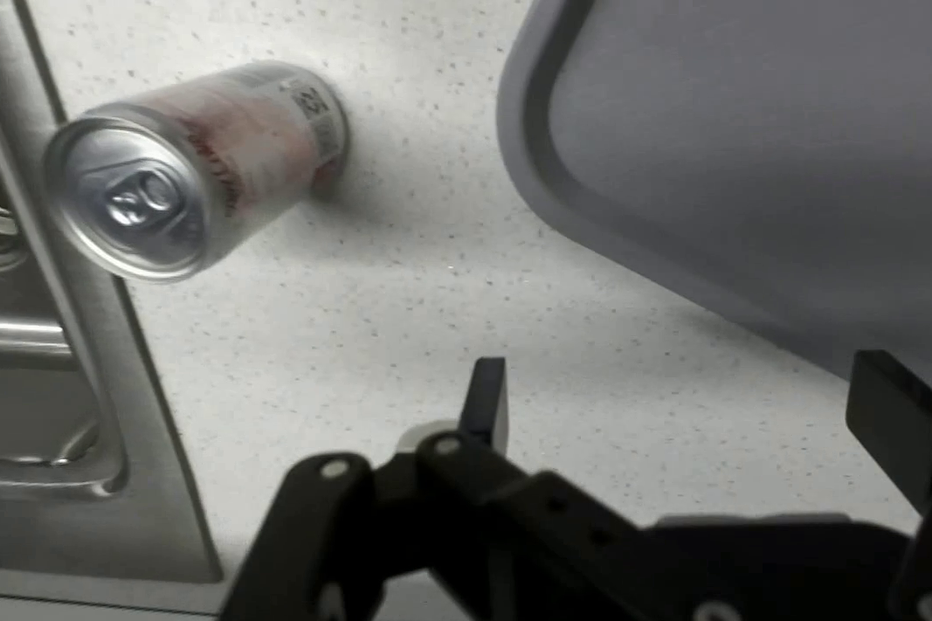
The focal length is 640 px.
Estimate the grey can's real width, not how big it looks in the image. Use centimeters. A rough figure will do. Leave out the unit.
6
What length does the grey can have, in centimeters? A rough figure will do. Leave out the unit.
11
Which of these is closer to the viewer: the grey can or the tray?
grey can
